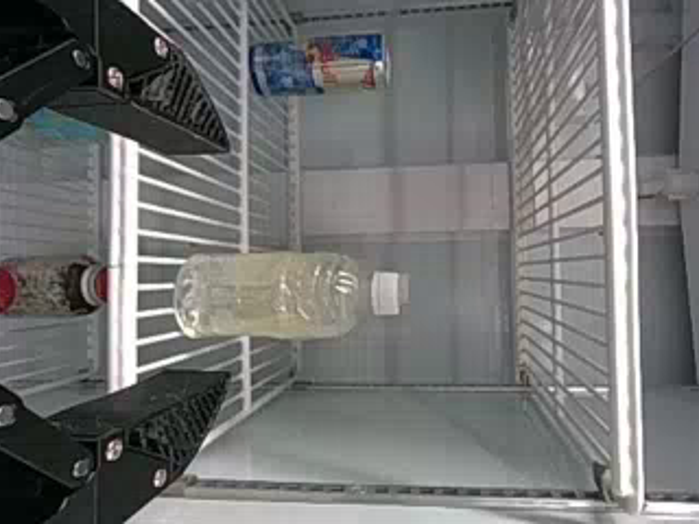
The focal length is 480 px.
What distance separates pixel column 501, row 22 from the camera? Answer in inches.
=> 22.9 in
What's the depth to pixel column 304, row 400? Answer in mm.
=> 535 mm
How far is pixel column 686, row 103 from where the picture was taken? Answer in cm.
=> 50.5 cm
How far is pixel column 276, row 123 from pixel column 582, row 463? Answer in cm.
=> 50.0 cm
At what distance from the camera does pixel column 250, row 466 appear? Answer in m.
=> 0.351 m
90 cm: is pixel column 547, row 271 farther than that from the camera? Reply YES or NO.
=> NO
